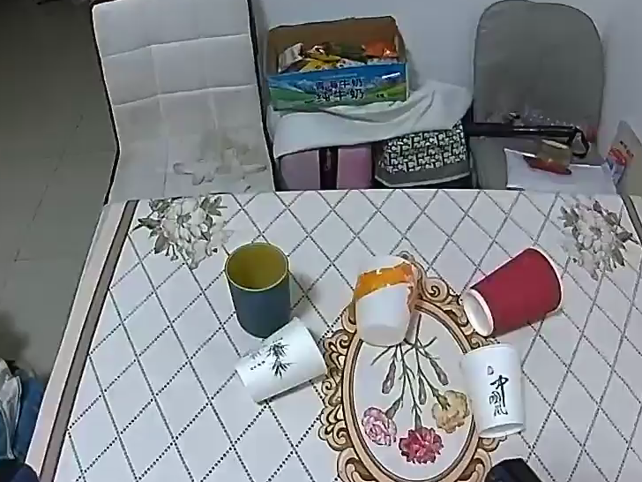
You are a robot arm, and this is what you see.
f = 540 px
Suppose the picture is rotated 270 degrees counterclockwise. Is the red cup at x=513, y=290 then in the top or bottom half?
bottom
Sweeping across the picture rightward, which of the red cup at x=513, y=290 or the white bamboo cup at x=282, y=361 gets touched first?
the white bamboo cup
Suppose a toy car drives from the white chair at x=181, y=94 straight to the photo's left side. Does it have to cross the middle of the photo?
no
Suppose someone insists the white chair at x=181, y=94 is not closer to the camera than the white bamboo cup at x=282, y=361. Are they right or wrong?
right
